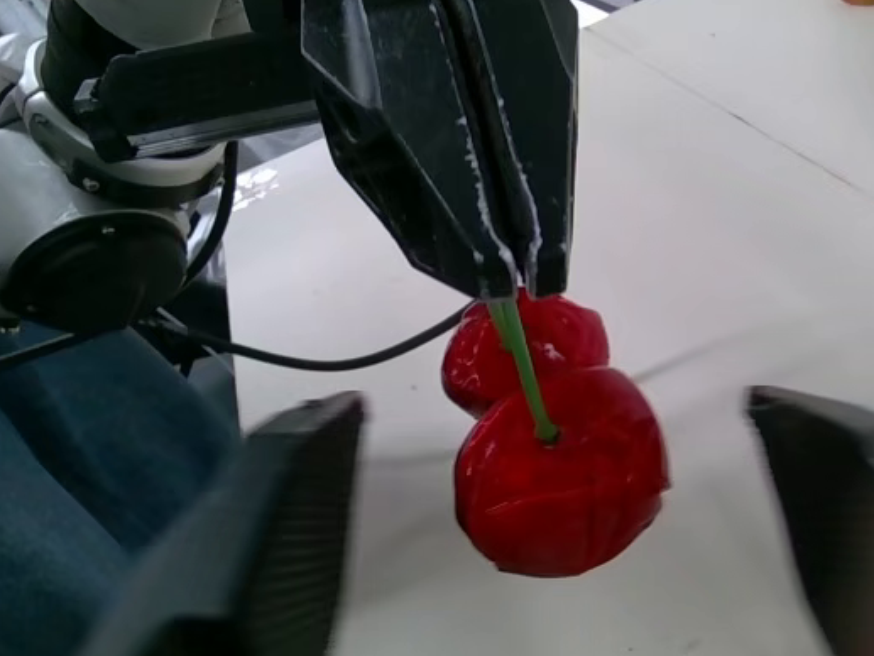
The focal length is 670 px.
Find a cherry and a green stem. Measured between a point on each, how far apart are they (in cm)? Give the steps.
Cherry: at (557, 508), depth ≈ 9.0 cm
Green stem: at (545, 423), depth ≈ 9.2 cm
Gap across the image ≈ 1.1 cm
Depth gap = 9.2 - 9.0 = 0.2 cm
Distance = √(gap across the image² + depth gap²) = √(1.1² + 0.2²) = 1.1 cm
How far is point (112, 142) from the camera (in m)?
0.126
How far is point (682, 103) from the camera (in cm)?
50.5
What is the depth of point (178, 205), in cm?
26.9
